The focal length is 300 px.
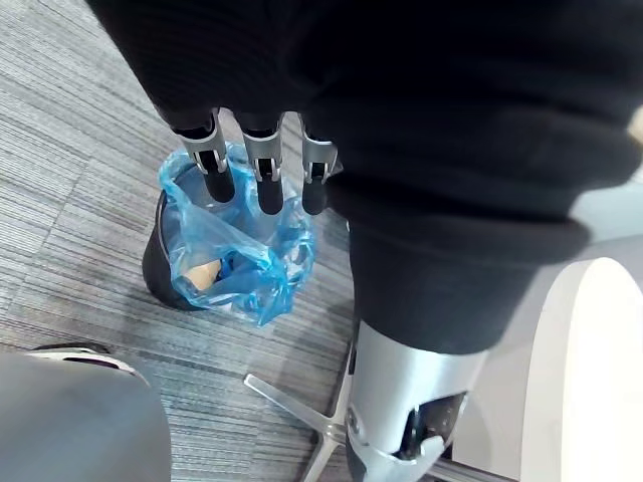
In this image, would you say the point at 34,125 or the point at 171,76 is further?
the point at 34,125

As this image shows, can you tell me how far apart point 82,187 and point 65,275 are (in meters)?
0.142

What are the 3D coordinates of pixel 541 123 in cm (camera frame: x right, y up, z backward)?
(3.3, 2.0, -4.7)

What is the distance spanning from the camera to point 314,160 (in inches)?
5.72

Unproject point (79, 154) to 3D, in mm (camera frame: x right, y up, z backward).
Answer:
(-403, 156, -491)

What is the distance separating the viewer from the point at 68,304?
460mm

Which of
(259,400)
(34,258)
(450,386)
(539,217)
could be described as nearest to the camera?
(539,217)

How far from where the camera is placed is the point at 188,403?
54.4 centimetres

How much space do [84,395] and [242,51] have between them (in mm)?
201

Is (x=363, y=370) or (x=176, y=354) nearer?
(x=363, y=370)

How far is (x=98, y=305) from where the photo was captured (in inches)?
18.89

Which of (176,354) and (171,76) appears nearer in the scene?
(171,76)

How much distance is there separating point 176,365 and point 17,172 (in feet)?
1.253

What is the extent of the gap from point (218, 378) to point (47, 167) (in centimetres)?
44.7

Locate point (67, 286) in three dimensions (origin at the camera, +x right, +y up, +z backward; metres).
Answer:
(-0.397, -0.054, -0.462)

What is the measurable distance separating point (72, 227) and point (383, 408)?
0.574m

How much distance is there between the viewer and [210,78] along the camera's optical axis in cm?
7.3

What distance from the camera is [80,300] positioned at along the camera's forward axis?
468mm

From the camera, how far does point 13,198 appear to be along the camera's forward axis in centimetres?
43.9

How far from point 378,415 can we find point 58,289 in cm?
55.8

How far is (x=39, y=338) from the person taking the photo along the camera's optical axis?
435mm

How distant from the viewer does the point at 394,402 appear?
0.269 ft

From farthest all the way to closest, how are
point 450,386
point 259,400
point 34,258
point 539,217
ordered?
point 259,400 > point 34,258 > point 450,386 > point 539,217
